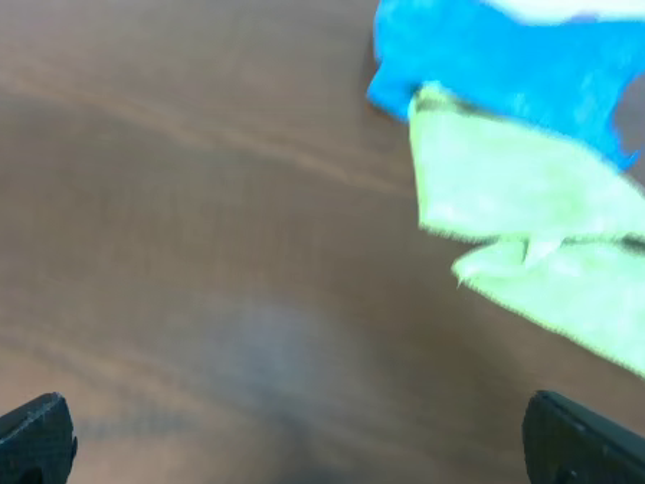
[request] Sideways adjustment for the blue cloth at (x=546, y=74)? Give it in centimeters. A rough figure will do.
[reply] 19 to the right
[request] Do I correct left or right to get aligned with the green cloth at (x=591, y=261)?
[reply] right
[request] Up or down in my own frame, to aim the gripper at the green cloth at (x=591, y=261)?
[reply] down
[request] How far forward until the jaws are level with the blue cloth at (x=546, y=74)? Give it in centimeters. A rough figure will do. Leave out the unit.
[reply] 30
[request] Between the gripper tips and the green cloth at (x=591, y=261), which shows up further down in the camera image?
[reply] the gripper tips
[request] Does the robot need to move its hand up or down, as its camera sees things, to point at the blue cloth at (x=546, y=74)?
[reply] up
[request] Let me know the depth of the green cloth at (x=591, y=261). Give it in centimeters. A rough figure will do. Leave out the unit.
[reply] 30
